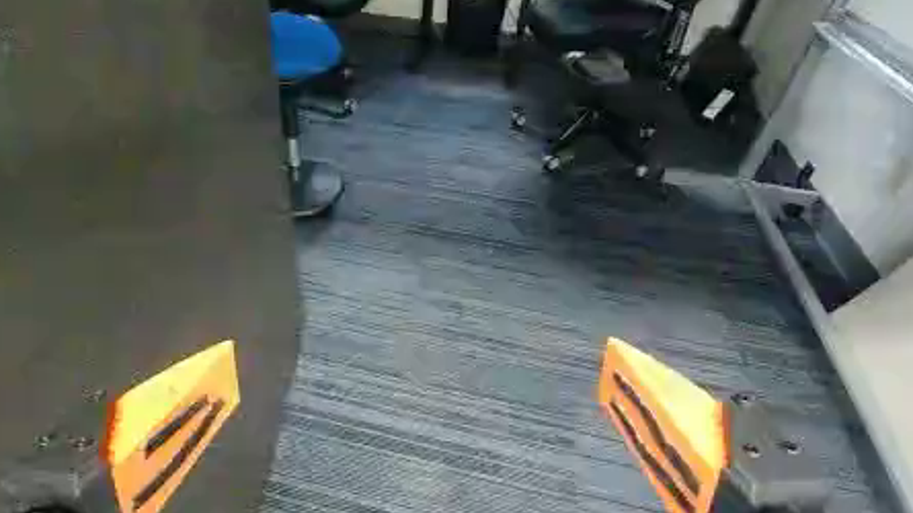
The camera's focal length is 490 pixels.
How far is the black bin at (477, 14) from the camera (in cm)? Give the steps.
Actual span ≈ 32.8 cm
Edge pixels: (446, 11), (504, 17)
Apparent span = sqrt((504 - 446)^2 + (17 - 11)^2) = 58 px
Depth = focal length * actual span / apparent span = 490 * 32.8 / 58 = 277.1 cm
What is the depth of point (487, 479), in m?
1.026
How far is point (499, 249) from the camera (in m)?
1.575
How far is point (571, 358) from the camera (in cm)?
127.0
